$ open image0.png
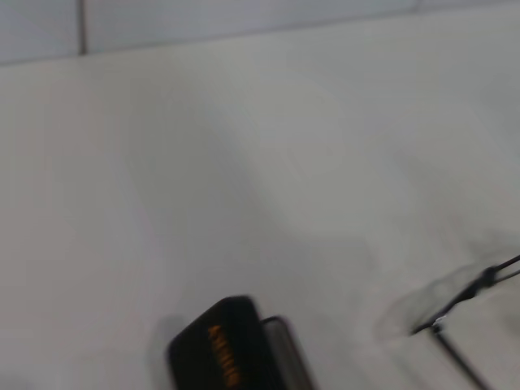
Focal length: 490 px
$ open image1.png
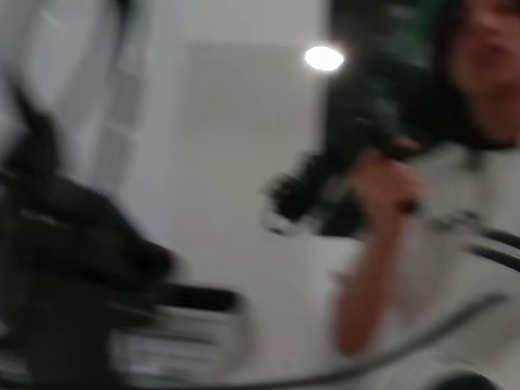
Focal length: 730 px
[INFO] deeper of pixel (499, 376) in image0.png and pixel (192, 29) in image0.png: pixel (192, 29) in image0.png
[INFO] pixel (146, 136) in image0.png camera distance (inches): 20.1
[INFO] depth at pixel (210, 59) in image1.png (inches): 66.2
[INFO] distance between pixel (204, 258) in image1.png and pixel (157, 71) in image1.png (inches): 24.5
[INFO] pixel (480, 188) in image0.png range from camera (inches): 20.7
